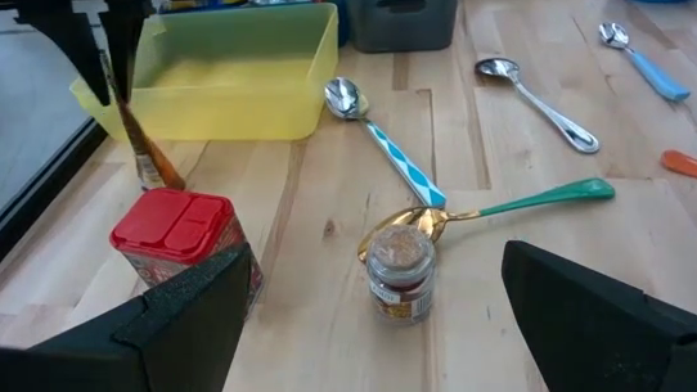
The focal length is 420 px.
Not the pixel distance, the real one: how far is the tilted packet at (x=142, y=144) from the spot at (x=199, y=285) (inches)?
11.6
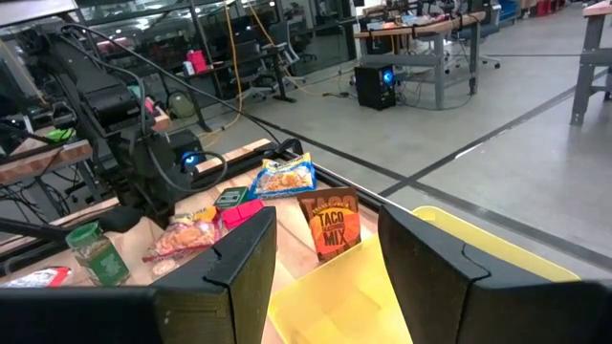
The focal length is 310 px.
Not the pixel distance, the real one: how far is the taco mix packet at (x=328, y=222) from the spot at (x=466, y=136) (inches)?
102.1
